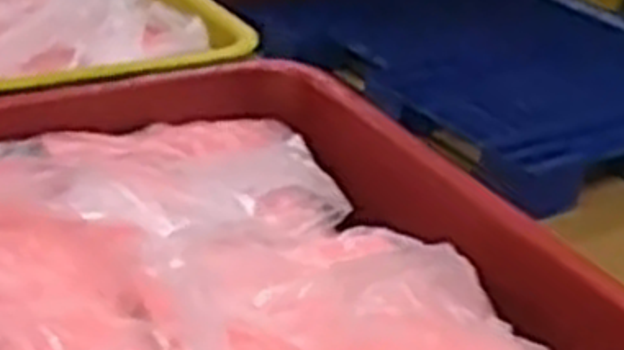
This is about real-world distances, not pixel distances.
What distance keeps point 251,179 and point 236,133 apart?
0.125 m

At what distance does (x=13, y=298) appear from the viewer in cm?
71.7

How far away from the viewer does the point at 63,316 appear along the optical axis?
28.11 inches

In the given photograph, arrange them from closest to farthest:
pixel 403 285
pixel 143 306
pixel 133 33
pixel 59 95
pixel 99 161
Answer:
pixel 403 285 < pixel 143 306 < pixel 99 161 < pixel 59 95 < pixel 133 33

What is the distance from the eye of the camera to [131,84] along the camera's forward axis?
0.955 m

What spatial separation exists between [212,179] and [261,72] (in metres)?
0.183

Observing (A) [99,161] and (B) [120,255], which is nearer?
(B) [120,255]

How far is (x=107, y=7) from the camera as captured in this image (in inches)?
43.28

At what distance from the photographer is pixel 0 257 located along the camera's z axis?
0.756 metres

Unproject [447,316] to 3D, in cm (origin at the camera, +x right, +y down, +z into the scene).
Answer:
(6.8, 7.2, 64.8)

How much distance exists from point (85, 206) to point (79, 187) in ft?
0.047

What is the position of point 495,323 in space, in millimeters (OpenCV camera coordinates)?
(101, 82, 707)

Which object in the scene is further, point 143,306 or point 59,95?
point 59,95

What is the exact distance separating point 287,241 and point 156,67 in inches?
9.58

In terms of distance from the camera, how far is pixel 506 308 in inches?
29.57

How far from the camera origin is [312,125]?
0.957 metres

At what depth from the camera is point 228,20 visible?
1056 millimetres

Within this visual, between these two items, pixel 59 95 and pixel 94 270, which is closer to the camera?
pixel 94 270

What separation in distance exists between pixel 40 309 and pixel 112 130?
0.234 meters

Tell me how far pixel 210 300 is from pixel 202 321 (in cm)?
1.2

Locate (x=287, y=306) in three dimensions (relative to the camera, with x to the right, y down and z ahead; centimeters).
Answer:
(-1.3, 6.9, 66.8)

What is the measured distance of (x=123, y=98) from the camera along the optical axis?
942mm

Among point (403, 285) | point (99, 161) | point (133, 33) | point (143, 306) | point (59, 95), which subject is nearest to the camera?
point (403, 285)
